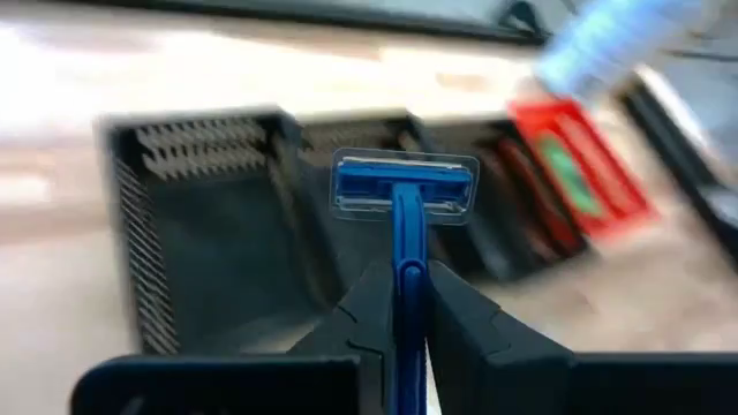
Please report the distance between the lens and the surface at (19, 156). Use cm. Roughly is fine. 24
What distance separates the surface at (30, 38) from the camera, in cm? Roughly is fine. 29
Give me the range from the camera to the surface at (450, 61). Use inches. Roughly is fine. 18
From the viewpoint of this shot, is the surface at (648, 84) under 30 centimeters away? no
